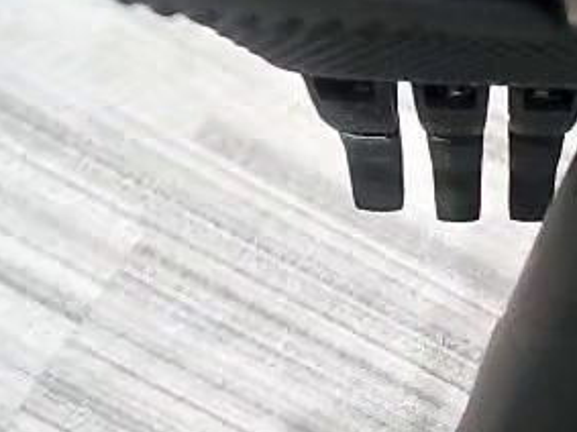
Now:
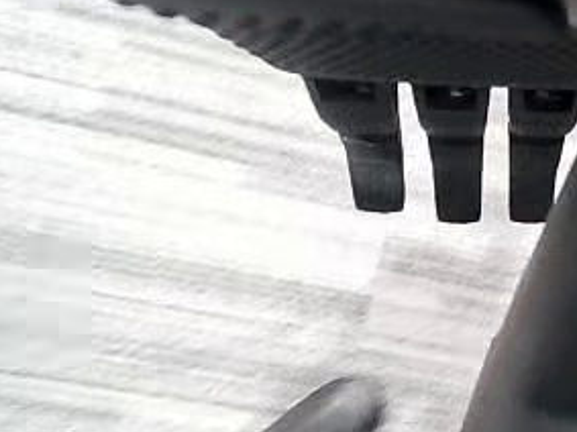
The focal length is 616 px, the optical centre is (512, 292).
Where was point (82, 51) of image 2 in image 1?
hidden
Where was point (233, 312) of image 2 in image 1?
hidden
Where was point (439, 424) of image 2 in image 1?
out of view
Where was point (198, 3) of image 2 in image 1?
on the gripper
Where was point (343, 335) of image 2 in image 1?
out of view
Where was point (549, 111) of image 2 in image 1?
on the gripper
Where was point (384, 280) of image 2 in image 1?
out of view
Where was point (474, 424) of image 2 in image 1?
on the gripper
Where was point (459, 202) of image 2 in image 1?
on the gripper
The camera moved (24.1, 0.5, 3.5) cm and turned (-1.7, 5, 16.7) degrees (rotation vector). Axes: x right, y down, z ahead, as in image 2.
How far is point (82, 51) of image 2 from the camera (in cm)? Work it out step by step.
In image 1: hidden, so can't triangulate
Depth by eye ≈ 55.0 cm
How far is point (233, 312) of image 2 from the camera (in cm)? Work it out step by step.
In image 1: hidden, so can't triangulate
Depth by eye ≈ 54.8 cm
